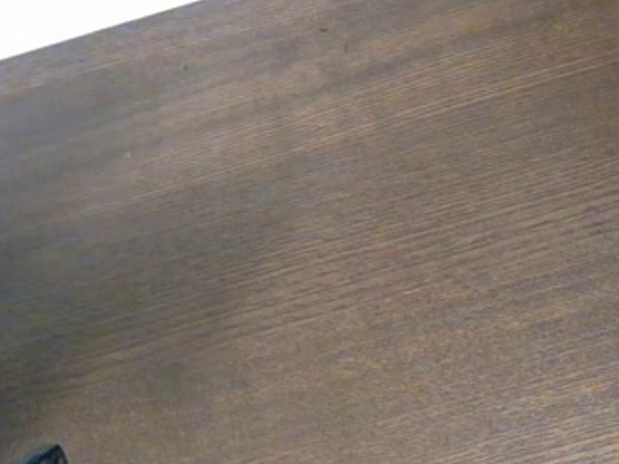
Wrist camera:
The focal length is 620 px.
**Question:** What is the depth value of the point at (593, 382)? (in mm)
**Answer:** 291

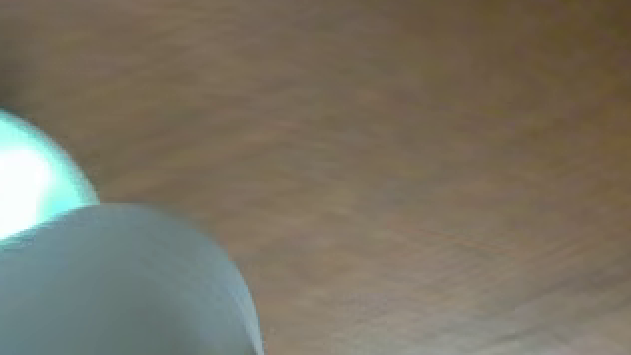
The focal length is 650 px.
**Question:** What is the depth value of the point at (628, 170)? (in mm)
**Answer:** 310

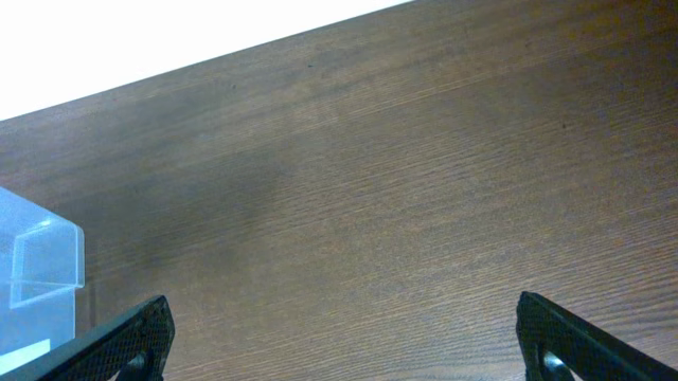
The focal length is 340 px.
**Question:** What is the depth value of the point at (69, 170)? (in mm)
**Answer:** 399

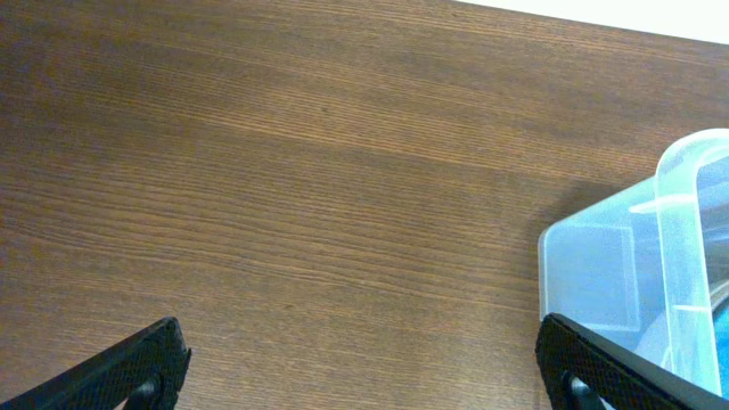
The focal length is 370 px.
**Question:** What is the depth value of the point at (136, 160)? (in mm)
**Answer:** 277

